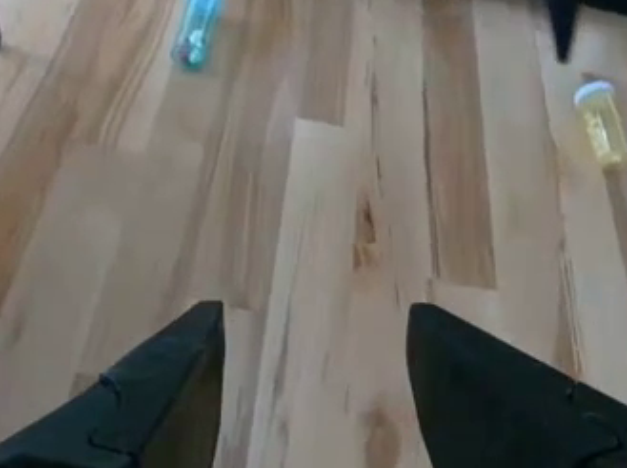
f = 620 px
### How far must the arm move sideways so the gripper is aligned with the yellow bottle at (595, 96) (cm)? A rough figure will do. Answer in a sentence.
Lining my fingers up with the yellow bottle at (595, 96) takes a sideways move of 22 cm to the right.

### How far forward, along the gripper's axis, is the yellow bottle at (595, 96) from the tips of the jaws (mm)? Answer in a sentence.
The remaining forward travel before the fingers are even with the yellow bottle at (595, 96) is 353 mm.

